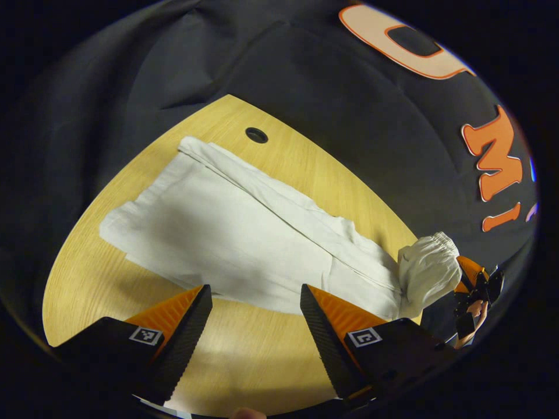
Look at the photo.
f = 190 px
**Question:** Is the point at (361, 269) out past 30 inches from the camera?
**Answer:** no

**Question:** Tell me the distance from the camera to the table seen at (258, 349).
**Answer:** 7.8 inches

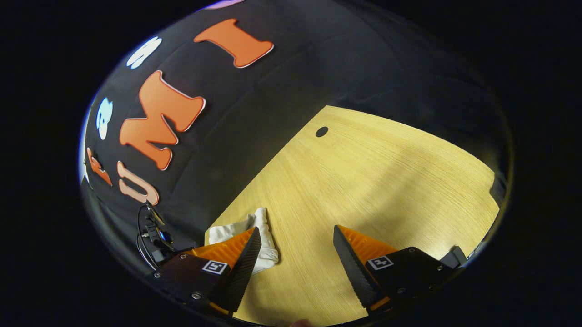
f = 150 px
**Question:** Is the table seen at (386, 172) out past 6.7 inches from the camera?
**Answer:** yes

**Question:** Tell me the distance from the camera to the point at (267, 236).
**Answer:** 14.3 inches

